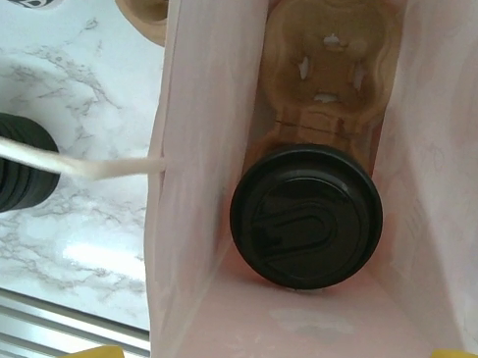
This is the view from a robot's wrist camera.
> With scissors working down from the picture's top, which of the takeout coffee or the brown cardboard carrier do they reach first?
The brown cardboard carrier.
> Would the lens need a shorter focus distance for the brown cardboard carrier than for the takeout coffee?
No.
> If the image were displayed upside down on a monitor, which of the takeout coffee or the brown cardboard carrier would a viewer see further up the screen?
The takeout coffee.
